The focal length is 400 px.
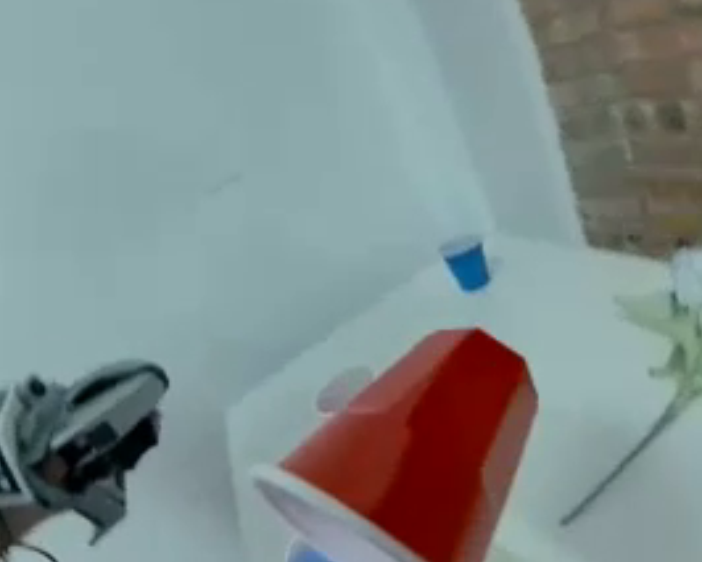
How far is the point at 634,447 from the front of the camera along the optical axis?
0.226m

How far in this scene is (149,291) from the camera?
2.417 ft

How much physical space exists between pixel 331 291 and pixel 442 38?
19.94 inches

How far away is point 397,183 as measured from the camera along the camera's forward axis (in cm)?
83.2

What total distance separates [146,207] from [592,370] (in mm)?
737

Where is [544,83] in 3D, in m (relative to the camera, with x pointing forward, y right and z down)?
(0.694, 0.341, -0.398)

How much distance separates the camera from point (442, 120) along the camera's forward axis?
0.724 meters

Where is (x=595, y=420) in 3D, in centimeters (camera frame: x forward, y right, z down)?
(27.0, 19.8, 11.1)

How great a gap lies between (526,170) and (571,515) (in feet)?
2.244

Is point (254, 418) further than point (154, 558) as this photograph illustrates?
No

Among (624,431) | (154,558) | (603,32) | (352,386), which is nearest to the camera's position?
(624,431)

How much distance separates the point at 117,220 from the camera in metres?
0.708

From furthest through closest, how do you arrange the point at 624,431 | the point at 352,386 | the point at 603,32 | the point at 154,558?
the point at 154,558 > the point at 603,32 > the point at 352,386 > the point at 624,431

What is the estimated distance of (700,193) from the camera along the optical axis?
0.479m

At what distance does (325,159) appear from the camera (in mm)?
789

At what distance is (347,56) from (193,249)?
450mm

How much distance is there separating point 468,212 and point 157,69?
0.624 m

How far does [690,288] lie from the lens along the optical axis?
263mm

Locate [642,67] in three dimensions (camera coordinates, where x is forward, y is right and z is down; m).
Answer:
(0.492, 0.410, -0.358)

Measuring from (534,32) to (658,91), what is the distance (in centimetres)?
27.1

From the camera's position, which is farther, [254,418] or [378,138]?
[378,138]

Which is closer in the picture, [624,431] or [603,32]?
[624,431]

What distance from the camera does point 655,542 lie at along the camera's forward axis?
0.529 ft
